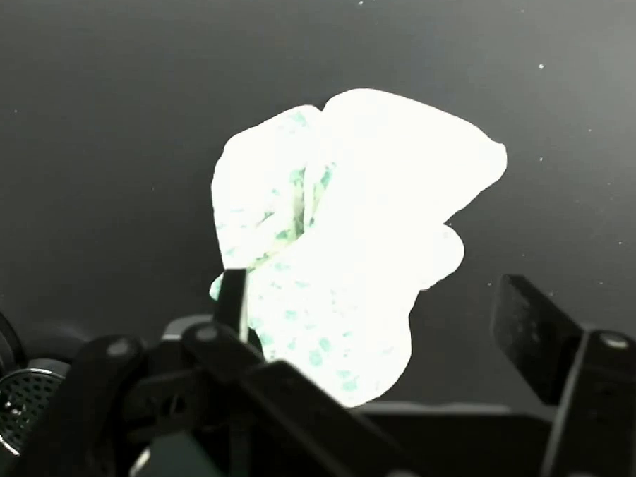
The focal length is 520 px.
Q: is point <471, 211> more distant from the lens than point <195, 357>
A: Yes
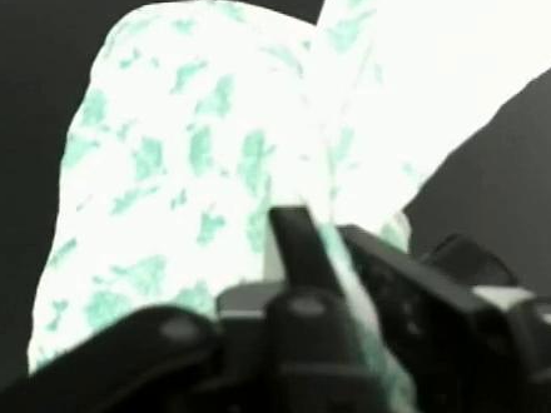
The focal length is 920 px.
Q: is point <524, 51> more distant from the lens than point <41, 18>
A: No
